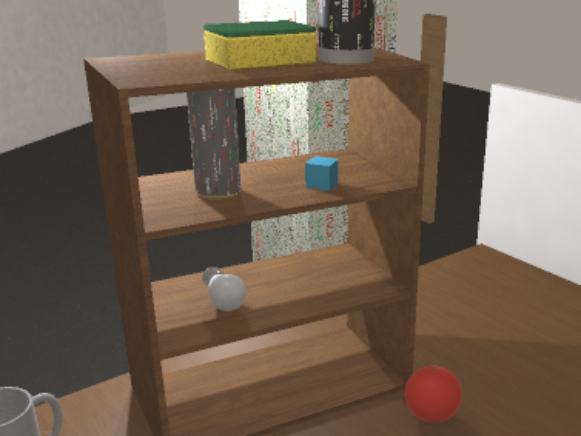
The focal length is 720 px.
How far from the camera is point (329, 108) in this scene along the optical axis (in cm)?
197.9

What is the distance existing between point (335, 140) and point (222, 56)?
1.24 metres

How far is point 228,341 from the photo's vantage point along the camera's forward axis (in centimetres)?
85.2

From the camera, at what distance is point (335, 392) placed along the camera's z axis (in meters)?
0.99

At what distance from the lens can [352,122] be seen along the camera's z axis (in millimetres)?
1021

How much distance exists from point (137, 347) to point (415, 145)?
420mm

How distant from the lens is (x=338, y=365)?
3.433ft

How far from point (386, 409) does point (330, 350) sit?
15.7cm

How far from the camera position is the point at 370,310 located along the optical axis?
41.89 inches

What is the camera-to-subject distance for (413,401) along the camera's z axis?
2.968 feet

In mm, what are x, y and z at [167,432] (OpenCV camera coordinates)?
(-145, 253, 859)

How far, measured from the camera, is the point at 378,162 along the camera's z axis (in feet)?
3.18

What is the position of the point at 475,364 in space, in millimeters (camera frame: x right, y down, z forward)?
(276, 218, 1050)
